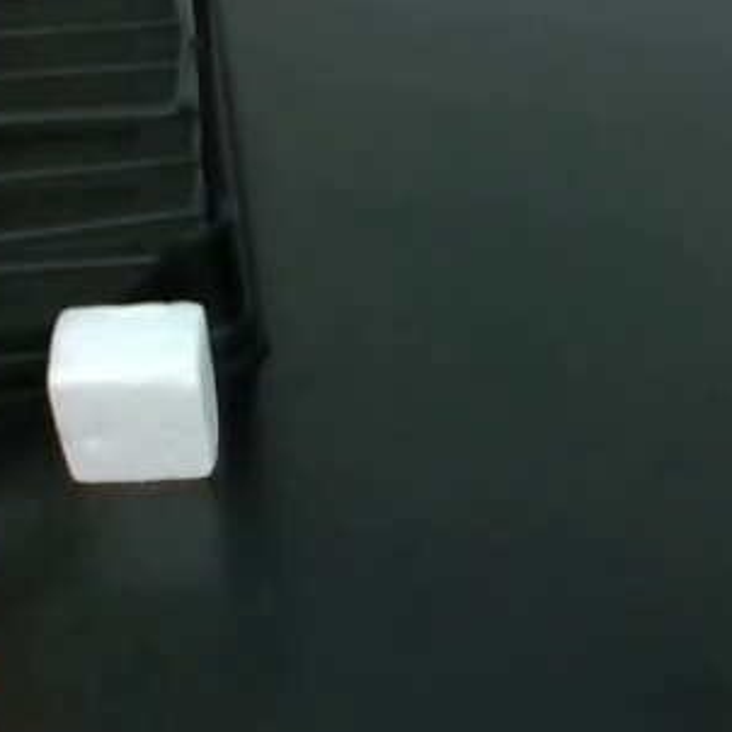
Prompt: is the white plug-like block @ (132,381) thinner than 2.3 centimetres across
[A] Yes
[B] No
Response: B

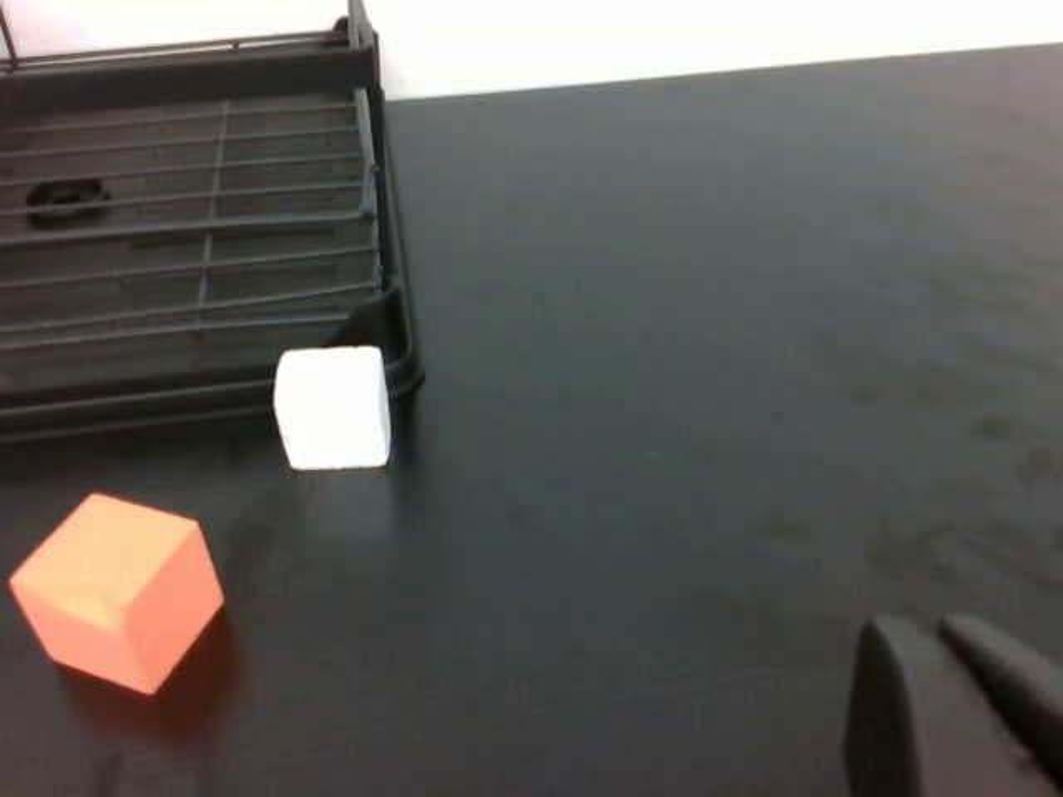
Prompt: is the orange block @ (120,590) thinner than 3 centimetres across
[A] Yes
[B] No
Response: B

